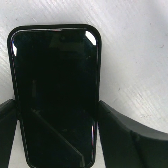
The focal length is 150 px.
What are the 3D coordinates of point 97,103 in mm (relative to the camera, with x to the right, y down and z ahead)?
(13, 18, 147)

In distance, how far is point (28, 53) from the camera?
120mm

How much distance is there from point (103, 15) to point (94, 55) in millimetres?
34

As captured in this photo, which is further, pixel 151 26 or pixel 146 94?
pixel 146 94

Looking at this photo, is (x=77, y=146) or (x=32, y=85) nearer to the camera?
(x=32, y=85)

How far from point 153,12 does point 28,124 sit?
0.148m

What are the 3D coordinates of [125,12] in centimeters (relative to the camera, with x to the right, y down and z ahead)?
(3.3, -5.9, 13.0)

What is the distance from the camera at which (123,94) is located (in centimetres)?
15.6

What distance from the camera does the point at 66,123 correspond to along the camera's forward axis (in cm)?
14.7

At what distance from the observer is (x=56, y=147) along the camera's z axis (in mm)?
155

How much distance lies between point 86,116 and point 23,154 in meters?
0.090

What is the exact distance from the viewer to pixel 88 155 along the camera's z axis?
0.165 metres

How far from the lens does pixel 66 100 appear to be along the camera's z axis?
0.139 m

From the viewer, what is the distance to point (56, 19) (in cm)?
12.4

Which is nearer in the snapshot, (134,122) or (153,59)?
(134,122)

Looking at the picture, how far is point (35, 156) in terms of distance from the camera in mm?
156

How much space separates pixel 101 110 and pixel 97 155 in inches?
3.20

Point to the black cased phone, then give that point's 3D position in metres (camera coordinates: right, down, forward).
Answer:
[54, 94], at (-0.027, 0.010, 0.135)
